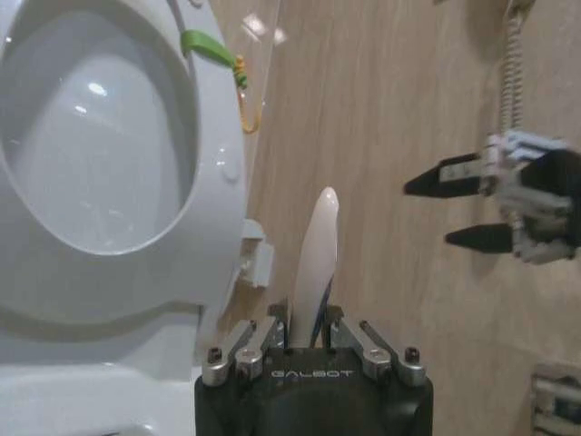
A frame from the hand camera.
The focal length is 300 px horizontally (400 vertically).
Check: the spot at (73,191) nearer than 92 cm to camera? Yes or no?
Yes.
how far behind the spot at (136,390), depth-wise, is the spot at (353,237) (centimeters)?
Approx. 36.5 cm.
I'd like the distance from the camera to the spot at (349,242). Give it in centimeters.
Approx. 69.7 cm.
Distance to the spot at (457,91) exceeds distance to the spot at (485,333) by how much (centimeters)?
Approx. 11.6 cm.
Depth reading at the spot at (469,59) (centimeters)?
Approx. 59.6 cm.
